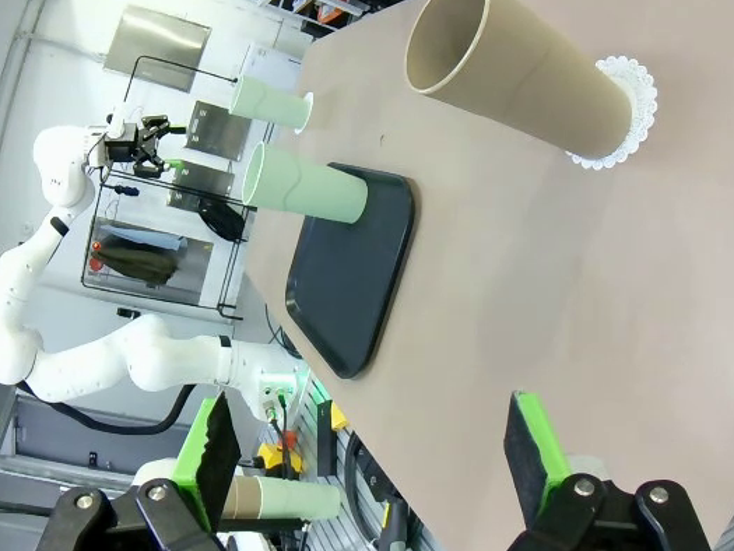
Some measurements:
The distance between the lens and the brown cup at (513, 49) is 0.9 feet.
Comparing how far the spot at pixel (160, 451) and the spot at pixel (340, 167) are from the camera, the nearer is the spot at pixel (340, 167).
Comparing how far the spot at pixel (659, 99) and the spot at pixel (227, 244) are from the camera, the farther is the spot at pixel (227, 244).
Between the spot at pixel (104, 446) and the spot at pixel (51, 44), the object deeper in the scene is the spot at pixel (104, 446).
